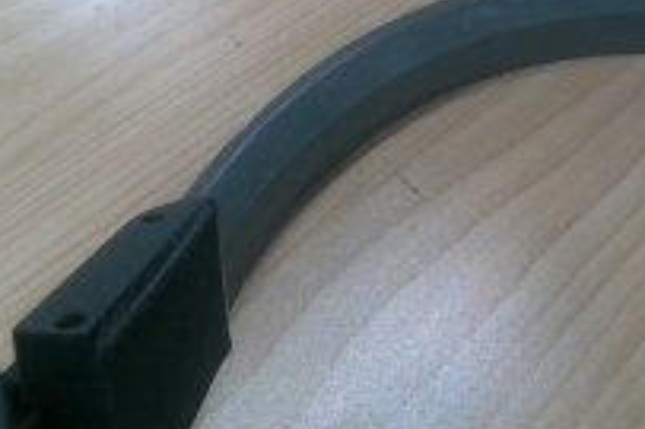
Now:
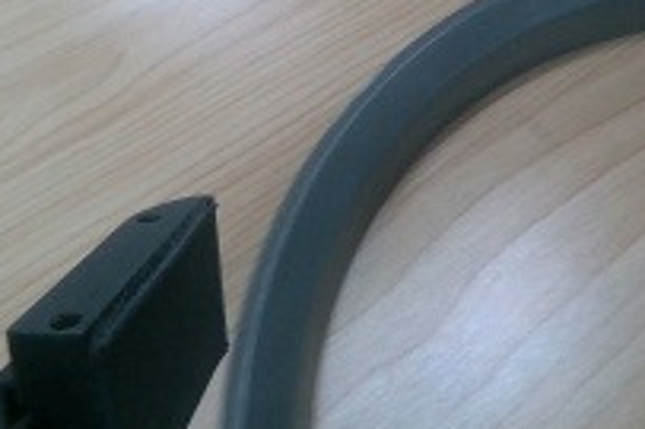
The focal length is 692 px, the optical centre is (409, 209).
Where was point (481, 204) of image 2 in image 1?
[350, 269]
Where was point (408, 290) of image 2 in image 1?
[274, 369]
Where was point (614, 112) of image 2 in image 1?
[485, 159]
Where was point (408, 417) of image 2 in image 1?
out of view
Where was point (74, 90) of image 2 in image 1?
out of view
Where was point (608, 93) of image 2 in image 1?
[479, 139]
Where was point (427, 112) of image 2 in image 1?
[288, 176]
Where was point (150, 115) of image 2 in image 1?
[1, 194]
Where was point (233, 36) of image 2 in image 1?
[91, 100]
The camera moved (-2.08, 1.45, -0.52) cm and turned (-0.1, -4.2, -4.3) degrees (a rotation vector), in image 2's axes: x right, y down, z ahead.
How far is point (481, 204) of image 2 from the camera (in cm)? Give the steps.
Same point in image 1: (350, 269)
Lens distortion: small
Corrected for the turn = (350, 269) rotated by (0.1, 4.2, 4.3) degrees = (397, 265)
Parallax in x = 397 - 481 = -84 px
Pixels from centre = 397 - 409 = -12 px
Depth = (focal length · move right - pixels from centre · move ahead) / parallax = (692 · (-2.08) - (-12) · (-0.52)) / (-84) = (-1439.36 - 6.24) / (-84) = -1445.6 / (-84) = 17.2 cm
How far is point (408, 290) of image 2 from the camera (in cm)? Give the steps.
Same point in image 1: (274, 369)
Lens distortion: small
Corrected for the turn = (274, 369) rotated by (0.1, 4.2, 4.3) degrees = (315, 357)
Parallax in x = 315 - 408 = -93 px
Pixels from centre = 315 - 409 = -94 px
Depth = (focal length · move right - pixels from centre · move ahead) / parallax = (692 · (-2.08) - (-94) · (-0.52)) / (-93) = (-1439.36 - 48.88) / (-93) = -1488.24 / (-93) = 16.0 cm
